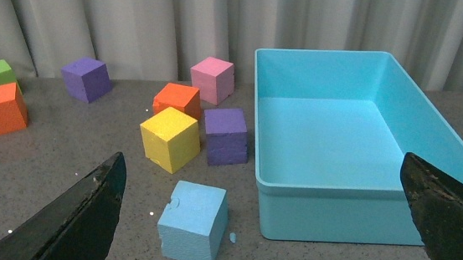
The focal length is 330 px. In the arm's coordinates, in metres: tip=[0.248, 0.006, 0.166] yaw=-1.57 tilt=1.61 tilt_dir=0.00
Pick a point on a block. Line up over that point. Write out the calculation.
Block: at (192, 222)
Where the gripper would land: below the picture
Gap right in the picture ≈ -0.053 m
Gap up in the picture ≈ 0.162 m
Picture right, in the arm's axes = (cos(yaw), sin(yaw)) = (cos(-1.57), sin(-1.57)) = (0.001, -1.000)
Picture up, in the arm's axes = (-sin(yaw), cos(yaw)) = (1.000, 0.001)
Move = gap right × picture right + gap up × picture up = -0.053 × (0.001, -1.000) + 0.162 × (1.000, 0.001) = (0.162, 0.053) m
New position = tip + move = (0.248, 0.006) + (0.162, 0.053) = (0.410, 0.059) m
Distance to move = √(0.162² + 0.053²) = 0.170 m
Already lined up (within 0.02 m)? 0.170 ≥ 0.02, so no
